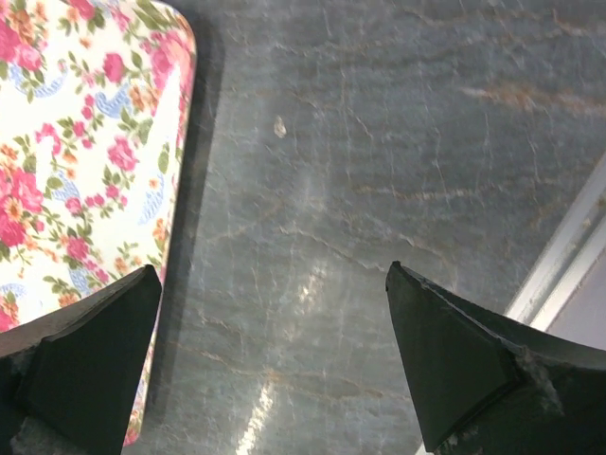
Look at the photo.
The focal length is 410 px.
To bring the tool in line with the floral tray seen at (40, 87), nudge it left.
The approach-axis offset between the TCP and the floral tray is 14.5 centimeters.
